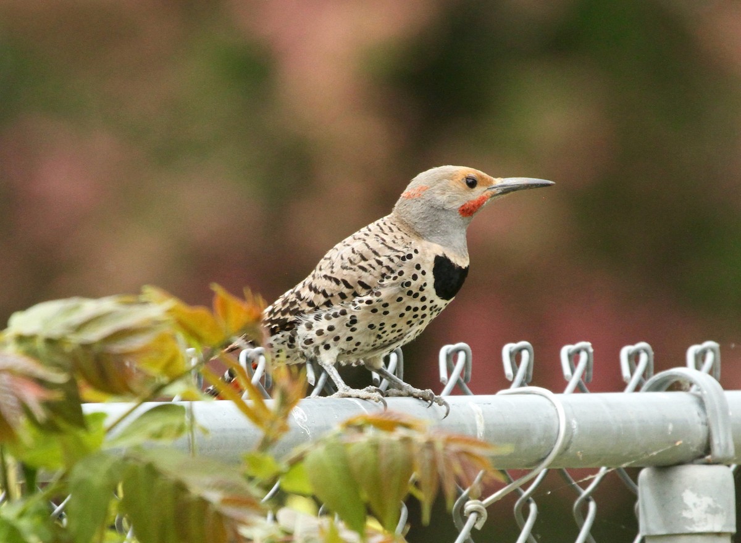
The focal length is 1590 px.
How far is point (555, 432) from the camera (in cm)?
73.3
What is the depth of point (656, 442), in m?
0.76
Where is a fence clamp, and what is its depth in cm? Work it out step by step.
Position in the image: (709, 405)
Opposite edges: (674, 368), (734, 455)
Span in the image = sqrt((734 - 674)^2 + (455 - 368)^2) = 106 px
Physical span: about 5.2 cm
Depth = focal length * physical span / span in the image = 1590 * 5.2 / 106 = 78.0 cm
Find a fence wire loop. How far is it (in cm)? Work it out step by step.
Position in the image: (552, 450)
Opposite edges: (489, 505), (554, 394)
Span in the image = sqrt((554 - 489)^2 + (505 - 394)^2) = 129 px
Physical span: about 5.9 cm
Depth = focal length * physical span / span in the image = 1590 * 5.9 / 129 = 72.7 cm
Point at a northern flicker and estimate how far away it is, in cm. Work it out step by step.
Position in the image: (388, 279)
Opposite edges: (303, 361), (489, 177)
Span in the image = sqrt((489 - 303)^2 + (361 - 177)^2) = 262 px
Physical span: about 16.6 cm
Depth = focal length * physical span / span in the image = 1590 * 16.6 / 262 = 100.7 cm
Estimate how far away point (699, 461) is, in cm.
78.9
